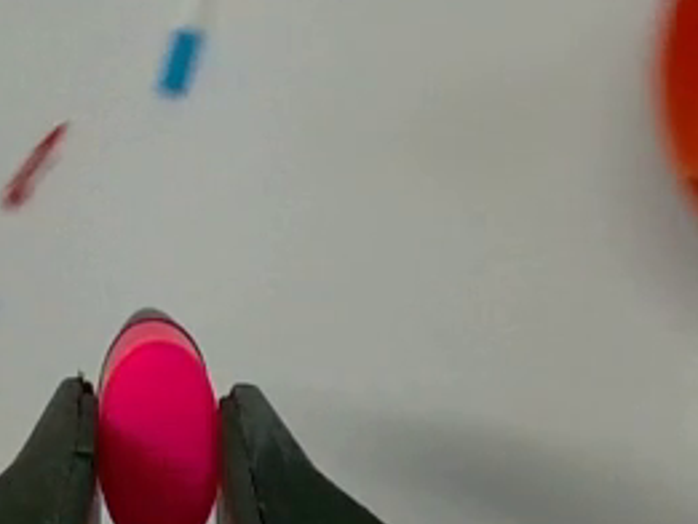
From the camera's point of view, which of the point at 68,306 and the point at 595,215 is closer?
the point at 595,215

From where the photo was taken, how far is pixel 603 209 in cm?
39.1

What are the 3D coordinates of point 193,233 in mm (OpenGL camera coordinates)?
(-70, 13, -469)

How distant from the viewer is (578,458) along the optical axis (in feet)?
1.245

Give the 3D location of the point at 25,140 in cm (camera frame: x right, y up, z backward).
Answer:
(-16.7, 6.3, -52.7)

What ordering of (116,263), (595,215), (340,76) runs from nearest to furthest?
(595,215) < (340,76) < (116,263)

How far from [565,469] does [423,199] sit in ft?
0.375

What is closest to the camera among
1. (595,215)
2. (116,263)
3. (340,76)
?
(595,215)

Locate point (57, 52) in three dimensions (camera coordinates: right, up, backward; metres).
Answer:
(-0.150, 0.109, -0.527)

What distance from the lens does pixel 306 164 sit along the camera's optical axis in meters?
0.449

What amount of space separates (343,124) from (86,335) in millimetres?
158

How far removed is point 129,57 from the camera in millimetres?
504

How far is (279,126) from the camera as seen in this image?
0.458 meters

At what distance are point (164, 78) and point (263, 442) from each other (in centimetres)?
39.3

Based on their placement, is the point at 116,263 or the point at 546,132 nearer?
the point at 546,132

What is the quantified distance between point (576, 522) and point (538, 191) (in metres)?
0.118

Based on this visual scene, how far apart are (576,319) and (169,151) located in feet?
0.661

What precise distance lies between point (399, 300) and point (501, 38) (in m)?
0.108

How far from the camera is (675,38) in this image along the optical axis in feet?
0.971

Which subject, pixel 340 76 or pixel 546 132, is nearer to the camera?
pixel 546 132

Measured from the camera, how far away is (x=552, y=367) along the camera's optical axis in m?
0.389

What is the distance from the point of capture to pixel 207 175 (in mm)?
471

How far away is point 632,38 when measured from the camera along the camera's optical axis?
396 millimetres
